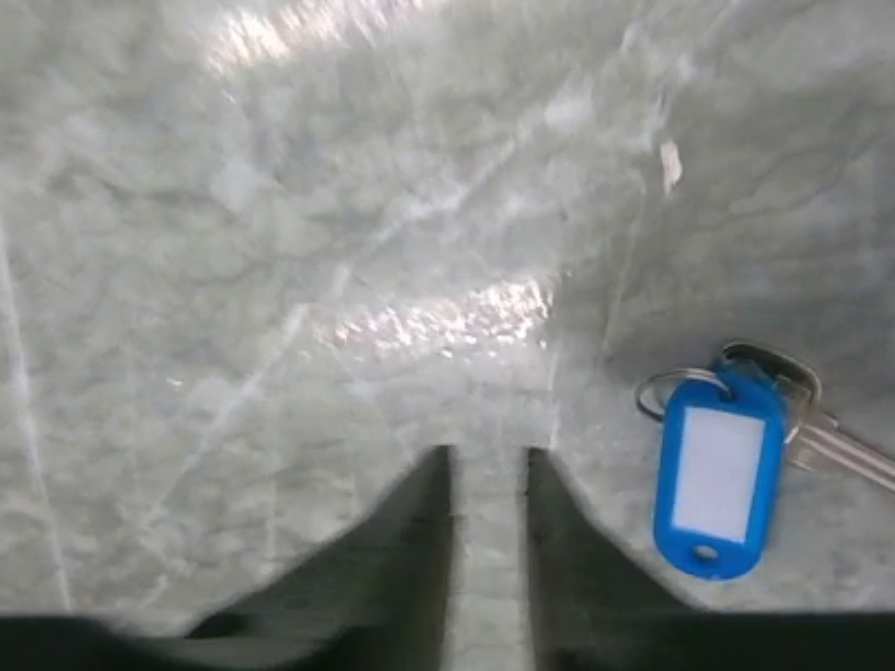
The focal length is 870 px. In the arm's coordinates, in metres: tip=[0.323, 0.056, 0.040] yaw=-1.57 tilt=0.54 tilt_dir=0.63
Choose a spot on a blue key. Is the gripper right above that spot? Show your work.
Blue key: pixel (722, 430)
Going straight down, the gripper lands at: (541, 390)
Error right in the image ≈ 0.037 m
Error up in the image ≈ -0.001 m
Image right, in the arm's axes = (cos(yaw), sin(yaw)) = (cos(-1.57), sin(-1.57)) = (0.001, -1.000)
Image up, in the arm's axes = (-sin(yaw), cos(yaw)) = (1.000, 0.001)
Move = error right × image right + error up × image up = 0.037 × (0.001, -1.000) + (-0.001) × (1.000, 0.001) = (-0.001, -0.037) m
Target = tip + move = (0.323, 0.056) + (-0.001, -0.037) = (0.322, 0.019) m
Length of the move = √((-0.001)² + (-0.037)²) = 0.037 m
Lined up (within 0.02 m)? 0.037 ≥ 0.02, so no
